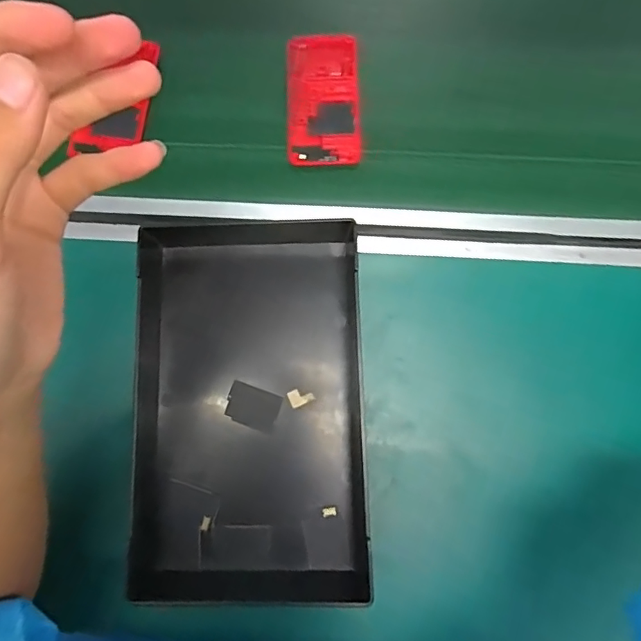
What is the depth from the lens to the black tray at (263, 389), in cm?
38.8
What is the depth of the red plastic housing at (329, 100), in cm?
44.7
